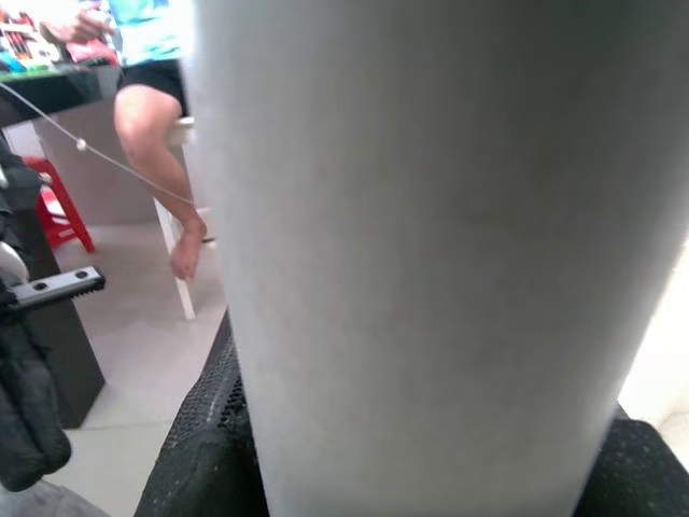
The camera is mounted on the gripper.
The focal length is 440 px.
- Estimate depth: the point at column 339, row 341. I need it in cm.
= 5.1
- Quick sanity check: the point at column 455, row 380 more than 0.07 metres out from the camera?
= No
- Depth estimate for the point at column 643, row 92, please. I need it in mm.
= 38
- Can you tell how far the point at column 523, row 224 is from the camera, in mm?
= 42
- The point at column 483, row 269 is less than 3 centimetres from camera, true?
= No
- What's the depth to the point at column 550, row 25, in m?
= 0.035
